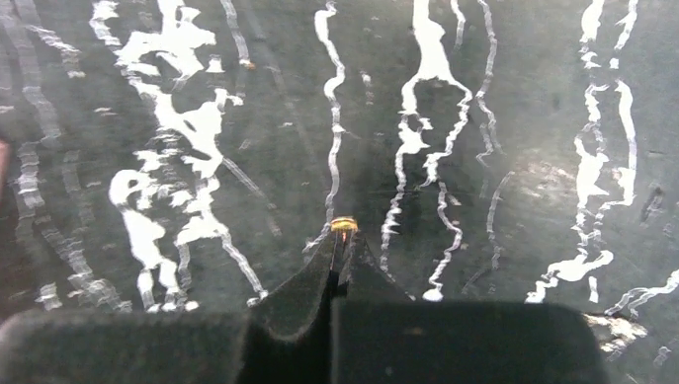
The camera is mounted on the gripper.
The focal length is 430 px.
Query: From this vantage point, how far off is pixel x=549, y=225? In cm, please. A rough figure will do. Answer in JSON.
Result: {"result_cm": 16}
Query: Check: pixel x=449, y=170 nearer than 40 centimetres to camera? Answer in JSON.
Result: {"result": true}
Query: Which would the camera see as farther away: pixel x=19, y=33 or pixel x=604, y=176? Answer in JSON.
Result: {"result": "pixel x=19, y=33"}
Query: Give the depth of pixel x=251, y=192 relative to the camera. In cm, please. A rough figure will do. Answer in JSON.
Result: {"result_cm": 19}
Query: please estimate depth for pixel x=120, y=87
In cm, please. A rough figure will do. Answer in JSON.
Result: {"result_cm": 19}
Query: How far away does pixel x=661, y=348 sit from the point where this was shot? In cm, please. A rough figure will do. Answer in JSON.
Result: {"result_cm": 16}
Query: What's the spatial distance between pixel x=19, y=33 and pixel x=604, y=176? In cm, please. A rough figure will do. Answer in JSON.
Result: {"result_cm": 24}
